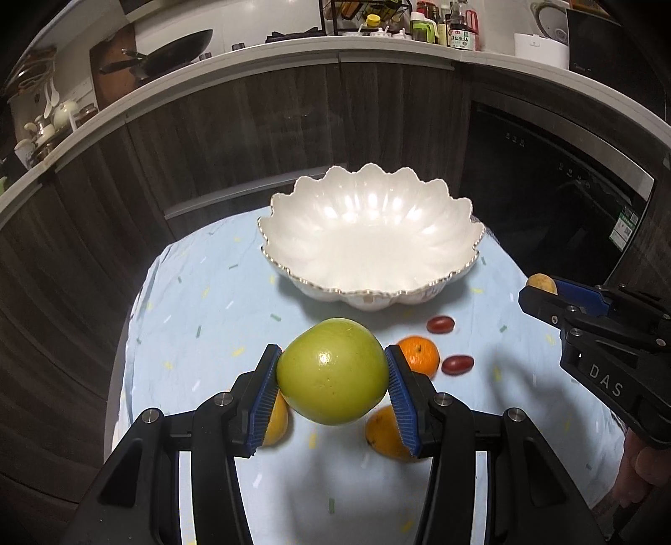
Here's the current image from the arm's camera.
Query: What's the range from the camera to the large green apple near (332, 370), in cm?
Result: From the viewpoint of this photo, the large green apple near (332, 370) is 8.8 centimeters away.
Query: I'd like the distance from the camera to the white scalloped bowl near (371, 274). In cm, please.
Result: The range from the camera to the white scalloped bowl near (371, 274) is 31.7 centimeters.
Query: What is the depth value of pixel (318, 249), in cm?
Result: The distance between the lens and pixel (318, 249) is 35.8 centimeters.
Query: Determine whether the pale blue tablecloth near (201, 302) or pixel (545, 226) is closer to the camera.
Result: Of the pale blue tablecloth near (201, 302) and pixel (545, 226), nearest the camera position is the pale blue tablecloth near (201, 302).
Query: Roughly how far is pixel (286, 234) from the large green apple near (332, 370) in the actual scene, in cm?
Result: The straight-line distance between pixel (286, 234) and the large green apple near (332, 370) is 28.0 centimeters.
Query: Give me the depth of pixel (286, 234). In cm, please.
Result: The camera is separated from pixel (286, 234) by 34.2 centimeters.
